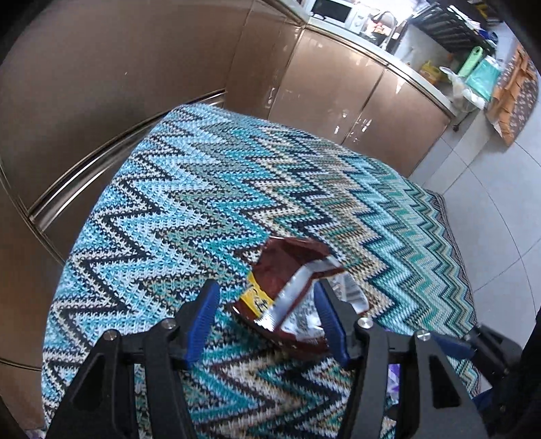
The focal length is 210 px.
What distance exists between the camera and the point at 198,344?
0.07 m

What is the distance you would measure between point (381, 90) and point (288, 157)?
3.073 ft

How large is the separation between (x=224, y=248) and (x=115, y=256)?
0.09 m

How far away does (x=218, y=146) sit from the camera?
0.771 feet

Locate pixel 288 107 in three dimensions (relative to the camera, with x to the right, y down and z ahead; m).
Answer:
(0.103, -0.622, 1.036)

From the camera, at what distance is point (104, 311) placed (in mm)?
95

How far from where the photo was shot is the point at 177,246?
0.14m

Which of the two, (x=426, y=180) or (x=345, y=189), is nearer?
(x=345, y=189)

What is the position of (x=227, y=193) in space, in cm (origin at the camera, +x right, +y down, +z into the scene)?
(-4.1, -2.5, 19.3)

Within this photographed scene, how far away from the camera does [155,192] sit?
0.17 meters

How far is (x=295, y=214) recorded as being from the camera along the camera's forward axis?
20.6cm

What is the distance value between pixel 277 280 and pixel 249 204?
0.303ft

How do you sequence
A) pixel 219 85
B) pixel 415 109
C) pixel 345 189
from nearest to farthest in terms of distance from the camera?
pixel 345 189 → pixel 219 85 → pixel 415 109

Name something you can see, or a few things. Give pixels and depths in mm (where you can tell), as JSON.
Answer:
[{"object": "zigzag-patterned cloth", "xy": [209, 189], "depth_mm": 190}, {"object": "microwave", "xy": [333, 12]}]

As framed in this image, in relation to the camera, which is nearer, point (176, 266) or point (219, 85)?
point (176, 266)

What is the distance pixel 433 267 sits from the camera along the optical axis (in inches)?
9.50

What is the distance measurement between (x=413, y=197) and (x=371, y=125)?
0.78 m

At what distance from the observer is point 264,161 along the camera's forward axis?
0.24m
